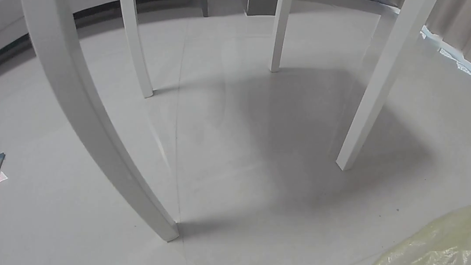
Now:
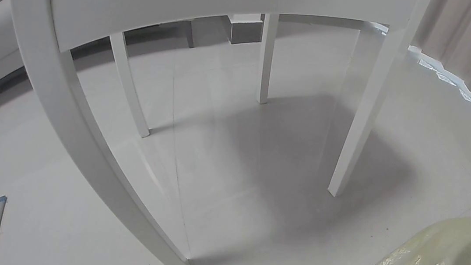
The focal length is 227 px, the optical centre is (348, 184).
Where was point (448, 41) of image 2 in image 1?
[470, 30]
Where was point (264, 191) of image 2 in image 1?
[267, 158]
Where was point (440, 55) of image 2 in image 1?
[461, 45]
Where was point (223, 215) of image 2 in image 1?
[221, 179]
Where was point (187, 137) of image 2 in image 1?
[192, 100]
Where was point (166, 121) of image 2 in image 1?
[172, 84]
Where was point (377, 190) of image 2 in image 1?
[390, 169]
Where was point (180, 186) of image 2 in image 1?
[178, 148]
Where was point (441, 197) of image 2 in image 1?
[456, 184]
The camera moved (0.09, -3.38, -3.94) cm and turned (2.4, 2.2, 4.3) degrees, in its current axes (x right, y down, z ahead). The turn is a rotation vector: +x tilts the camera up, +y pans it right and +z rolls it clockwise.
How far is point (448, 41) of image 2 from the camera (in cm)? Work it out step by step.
In image 1: (470, 30)
Lens distortion: too large to triangulate
Depth by eye ≈ 129.5 cm
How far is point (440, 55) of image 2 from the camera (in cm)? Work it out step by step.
In image 1: (461, 45)
Lens distortion: too large to triangulate
Depth by eye ≈ 137.7 cm
